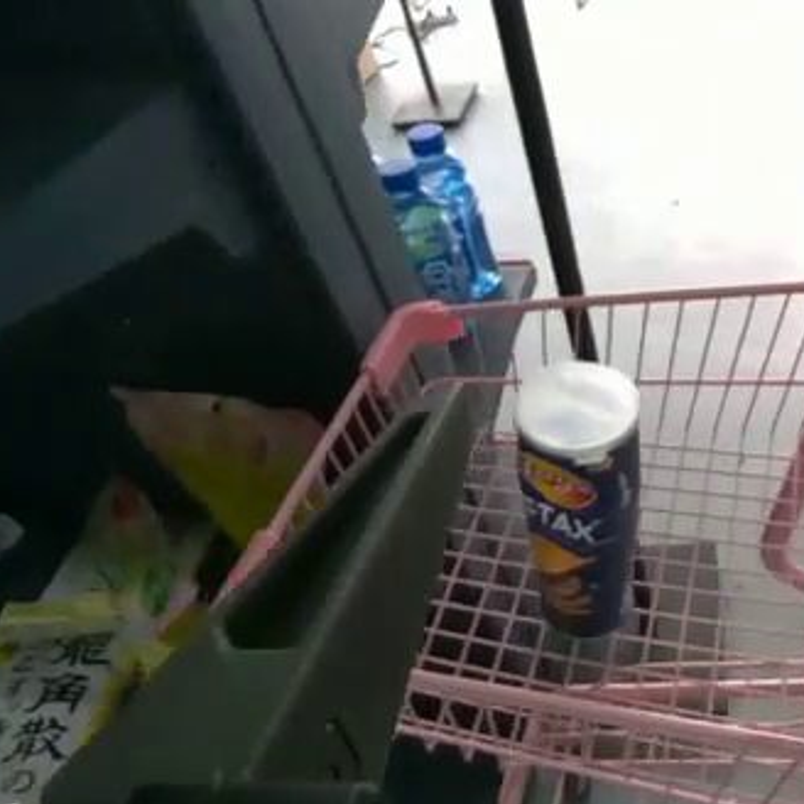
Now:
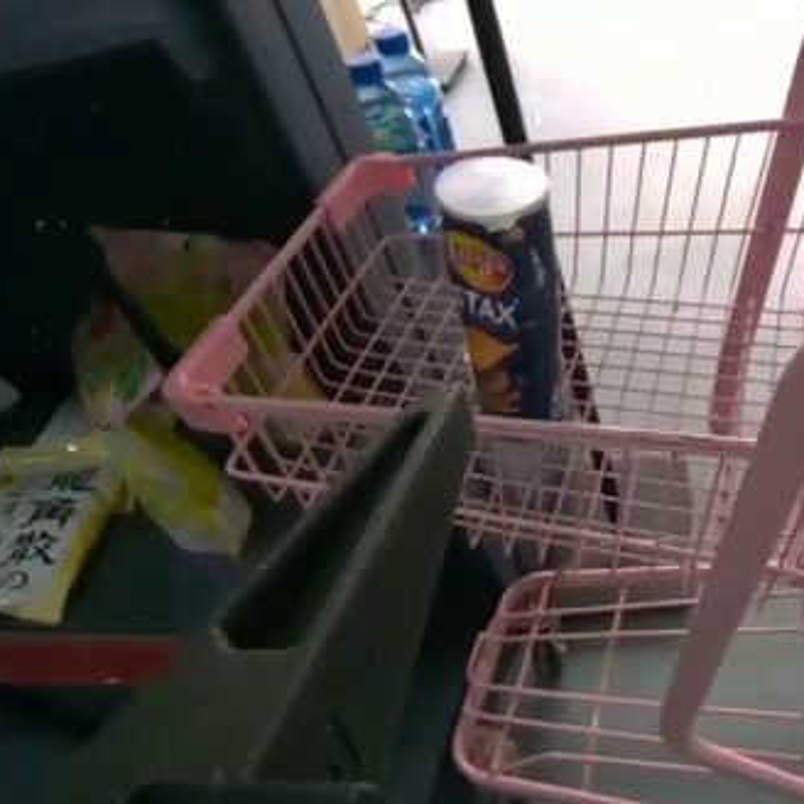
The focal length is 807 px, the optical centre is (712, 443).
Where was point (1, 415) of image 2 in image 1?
[3, 555]
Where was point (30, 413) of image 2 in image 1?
[35, 554]
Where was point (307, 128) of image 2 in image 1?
[350, 281]
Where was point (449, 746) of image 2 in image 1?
out of view
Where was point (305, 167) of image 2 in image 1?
[344, 318]
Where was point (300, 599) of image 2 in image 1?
on the gripper
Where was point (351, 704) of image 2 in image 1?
on the gripper
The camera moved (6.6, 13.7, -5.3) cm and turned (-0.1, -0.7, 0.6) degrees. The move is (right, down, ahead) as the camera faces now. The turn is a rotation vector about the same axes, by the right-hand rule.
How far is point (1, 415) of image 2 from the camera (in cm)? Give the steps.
In image 1: (3, 555)
Lens distortion: small
Without the rotation = (3, 555) rotated by (0.1, 0.7, -0.6) degrees = (22, 560)
Disparity in y = 560 - 415 = 145 px
Pixels from centre = 560 - 443 = 117 px
Depth = (focal length * move down - pixels from centre * move ahead) / disparity = (807 * 13.7 - 117 * (-5.3)) / 145 = (11055.9 - (-620.1)) / 145 = 11676 / 145 = 80.5 cm
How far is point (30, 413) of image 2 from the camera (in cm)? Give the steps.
In image 1: (35, 554)
Lens distortion: small
Without the rotation = (35, 554) rotated by (0.1, 0.7, -0.6) degrees = (53, 558)
Disparity in y = 558 - 413 = 145 px
Pixels from centre = 558 - 443 = 115 px
Depth = (focal length * move down - pixels from centre * move ahead) / disparity = (807 * 13.7 - 115 * (-5.3)) / 145 = (11055.9 - (-609.5)) / 145 = 11665.4 / 145 = 80.5 cm
